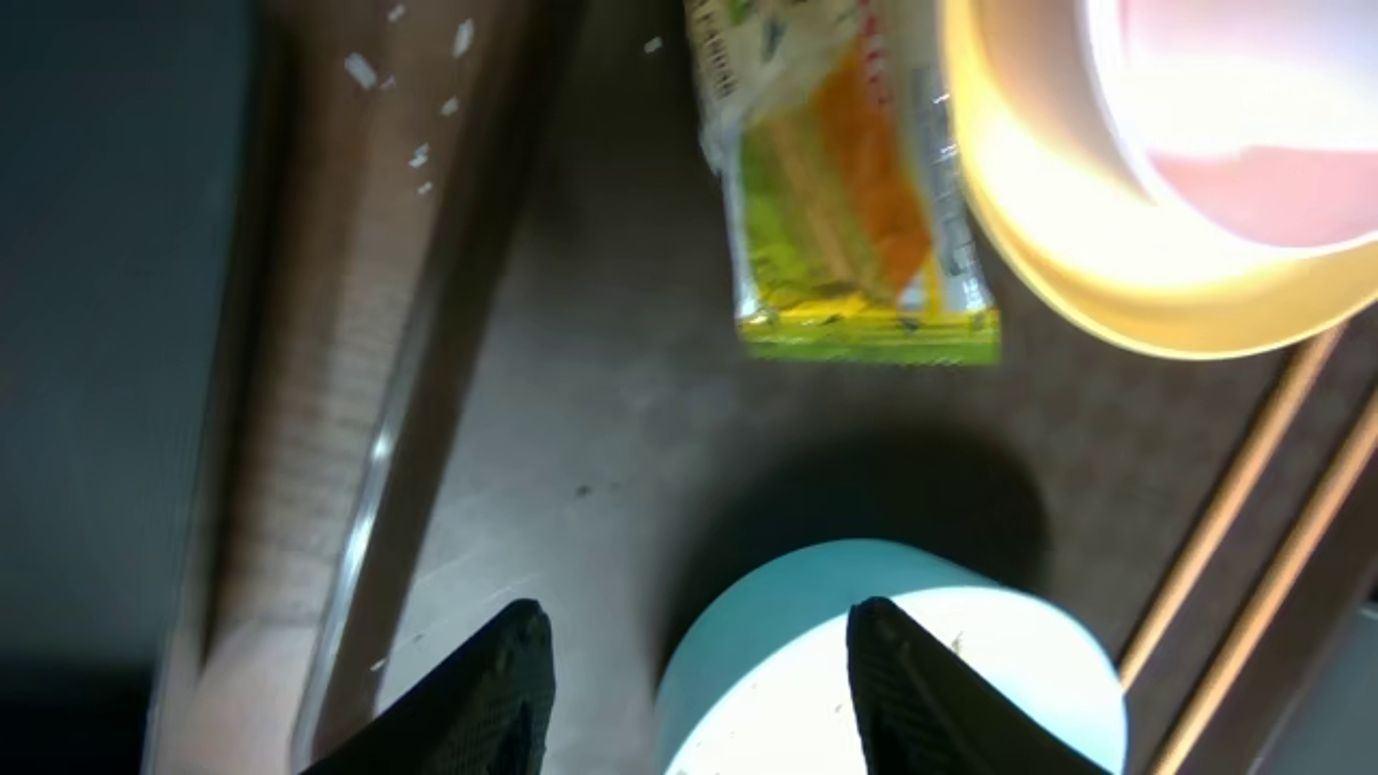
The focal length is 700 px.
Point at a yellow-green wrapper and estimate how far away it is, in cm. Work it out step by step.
Location: (849, 184)
Edge pixels: (723, 205), (954, 158)
Size in the image = sqrt((954 - 723)^2 + (205 - 158)^2) = 236 px
Actual size ≈ 4.6 cm
Distance = focal length * actual size / size in the image = 700 * 4.6 / 236 = 13.6 cm
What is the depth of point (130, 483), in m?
0.14
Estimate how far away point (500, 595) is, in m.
0.17
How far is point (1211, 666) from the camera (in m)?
0.24
